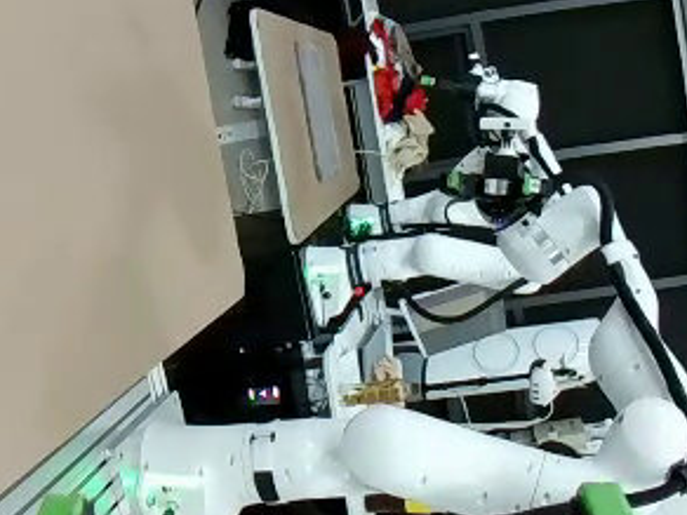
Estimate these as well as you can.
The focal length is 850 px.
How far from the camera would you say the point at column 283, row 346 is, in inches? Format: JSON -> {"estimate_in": 89.6}
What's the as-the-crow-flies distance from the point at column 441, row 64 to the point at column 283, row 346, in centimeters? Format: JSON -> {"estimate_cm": 307.8}
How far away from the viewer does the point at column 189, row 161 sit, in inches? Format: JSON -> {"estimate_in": 43.0}
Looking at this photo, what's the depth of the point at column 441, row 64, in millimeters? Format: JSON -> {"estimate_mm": 4927}
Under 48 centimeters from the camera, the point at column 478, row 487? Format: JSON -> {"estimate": false}
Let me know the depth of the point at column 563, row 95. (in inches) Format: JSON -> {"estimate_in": 191.0}
